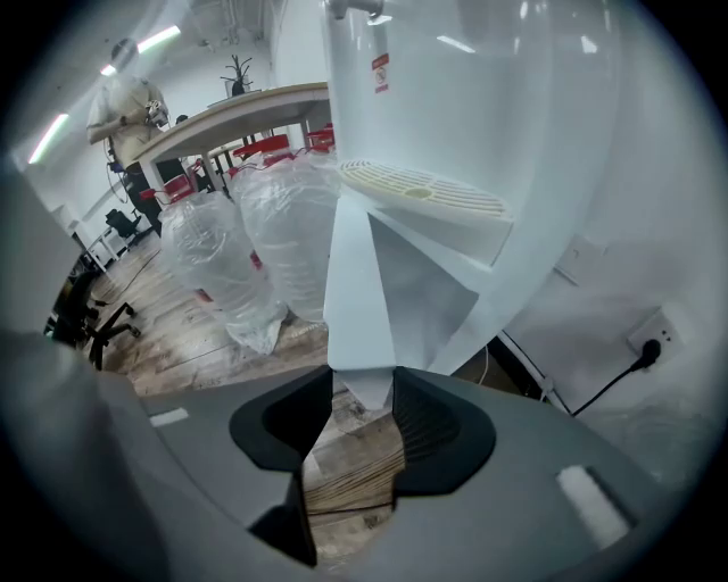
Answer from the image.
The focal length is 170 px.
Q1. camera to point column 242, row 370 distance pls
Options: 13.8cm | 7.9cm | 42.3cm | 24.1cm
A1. 42.3cm

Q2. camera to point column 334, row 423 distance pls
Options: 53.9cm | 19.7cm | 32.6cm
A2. 32.6cm

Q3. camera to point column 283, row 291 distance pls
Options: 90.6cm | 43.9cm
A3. 43.9cm

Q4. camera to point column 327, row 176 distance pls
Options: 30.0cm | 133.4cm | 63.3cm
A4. 30.0cm

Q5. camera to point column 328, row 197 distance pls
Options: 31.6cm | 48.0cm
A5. 31.6cm

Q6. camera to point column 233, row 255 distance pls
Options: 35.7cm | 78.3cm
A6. 35.7cm

